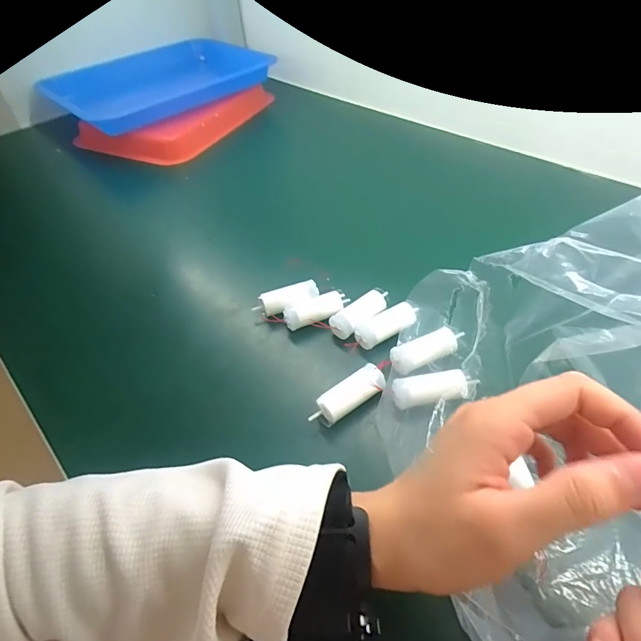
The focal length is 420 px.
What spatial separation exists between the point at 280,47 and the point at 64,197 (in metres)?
0.540

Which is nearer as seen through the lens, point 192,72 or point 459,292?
point 459,292

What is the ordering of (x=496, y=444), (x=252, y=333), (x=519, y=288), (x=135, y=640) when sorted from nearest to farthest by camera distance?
(x=496, y=444)
(x=135, y=640)
(x=519, y=288)
(x=252, y=333)

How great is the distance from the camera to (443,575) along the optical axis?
0.162 metres

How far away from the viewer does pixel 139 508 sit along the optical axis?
0.199m

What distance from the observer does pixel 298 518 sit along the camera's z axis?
0.567 ft

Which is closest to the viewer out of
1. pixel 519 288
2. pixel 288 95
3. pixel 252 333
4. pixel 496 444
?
pixel 496 444

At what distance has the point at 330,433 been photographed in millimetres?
298

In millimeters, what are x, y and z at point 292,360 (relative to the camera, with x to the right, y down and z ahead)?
(-22, 32, 339)

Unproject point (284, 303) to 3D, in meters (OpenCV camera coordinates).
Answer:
(-0.030, -0.014, 0.355)

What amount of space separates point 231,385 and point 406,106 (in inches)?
37.16

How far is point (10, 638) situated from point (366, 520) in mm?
170

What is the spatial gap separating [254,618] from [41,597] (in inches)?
3.96

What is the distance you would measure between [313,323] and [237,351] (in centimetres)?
6.7

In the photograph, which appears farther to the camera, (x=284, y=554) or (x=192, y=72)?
(x=192, y=72)

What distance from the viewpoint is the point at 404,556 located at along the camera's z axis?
16.9cm

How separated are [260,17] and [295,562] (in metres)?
0.962

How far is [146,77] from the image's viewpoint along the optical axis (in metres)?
0.764

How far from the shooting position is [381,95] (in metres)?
1.016

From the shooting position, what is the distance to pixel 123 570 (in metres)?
0.186

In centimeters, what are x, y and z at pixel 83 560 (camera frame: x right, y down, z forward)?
(-10.7, 10.8, 19.0)

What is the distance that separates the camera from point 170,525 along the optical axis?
0.633ft

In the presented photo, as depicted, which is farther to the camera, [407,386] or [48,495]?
[407,386]
